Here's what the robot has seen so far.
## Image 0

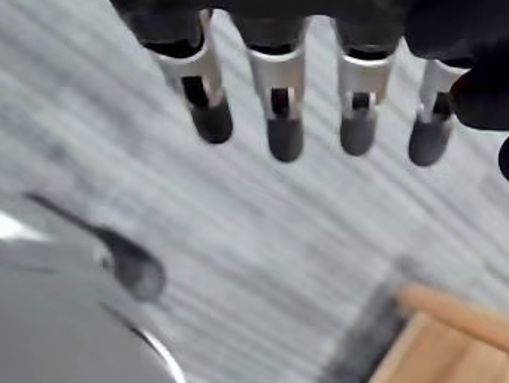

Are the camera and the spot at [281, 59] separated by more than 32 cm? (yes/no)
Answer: no
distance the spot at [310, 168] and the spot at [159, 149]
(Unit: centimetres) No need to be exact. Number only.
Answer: 20
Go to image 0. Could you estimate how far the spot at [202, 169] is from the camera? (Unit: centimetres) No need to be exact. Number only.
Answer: 60
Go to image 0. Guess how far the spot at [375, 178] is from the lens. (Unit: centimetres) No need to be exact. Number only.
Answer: 65
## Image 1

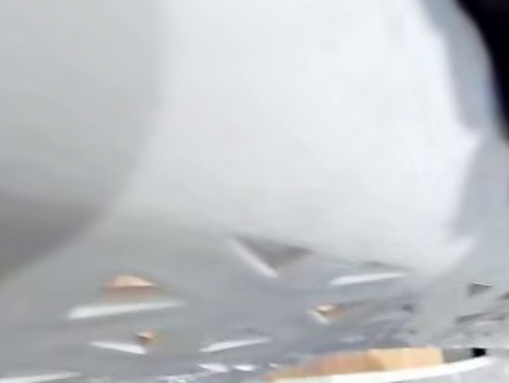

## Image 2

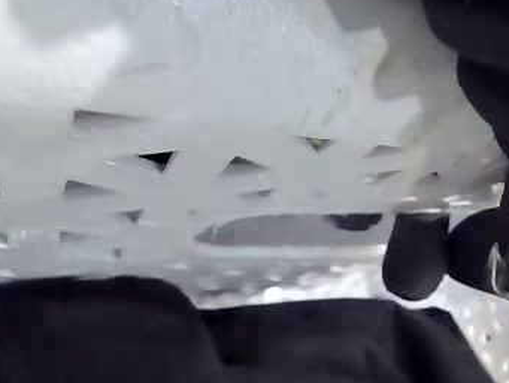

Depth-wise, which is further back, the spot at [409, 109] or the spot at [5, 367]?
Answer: spot at [5, 367]
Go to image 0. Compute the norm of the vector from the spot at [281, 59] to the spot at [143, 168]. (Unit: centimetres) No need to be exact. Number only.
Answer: 46
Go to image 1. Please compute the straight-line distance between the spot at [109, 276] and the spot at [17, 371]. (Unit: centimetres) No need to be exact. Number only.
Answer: 3
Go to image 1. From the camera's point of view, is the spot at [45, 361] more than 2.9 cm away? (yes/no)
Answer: yes
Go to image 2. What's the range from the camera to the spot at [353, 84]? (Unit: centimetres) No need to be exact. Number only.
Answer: 7
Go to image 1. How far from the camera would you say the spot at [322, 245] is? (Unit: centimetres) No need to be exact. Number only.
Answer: 6
